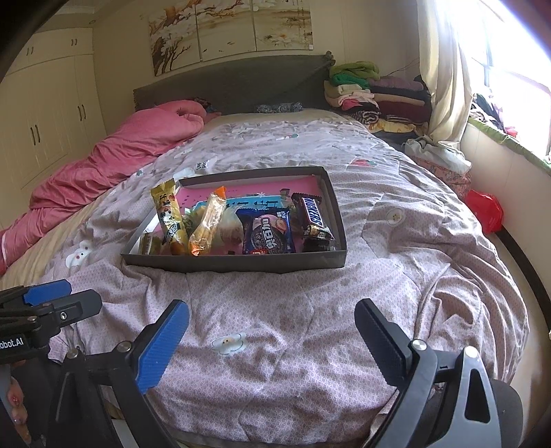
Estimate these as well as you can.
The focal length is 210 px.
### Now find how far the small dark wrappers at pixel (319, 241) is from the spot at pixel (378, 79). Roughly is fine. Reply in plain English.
It comes to 1.9 m.

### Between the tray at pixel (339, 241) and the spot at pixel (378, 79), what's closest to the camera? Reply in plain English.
That's the tray at pixel (339, 241).

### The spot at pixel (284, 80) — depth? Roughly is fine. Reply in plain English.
Looks like 1.6 m.

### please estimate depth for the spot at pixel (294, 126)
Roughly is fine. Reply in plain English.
Maybe 0.9 m.

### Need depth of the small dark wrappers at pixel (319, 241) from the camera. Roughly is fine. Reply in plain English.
Roughly 0.2 m.

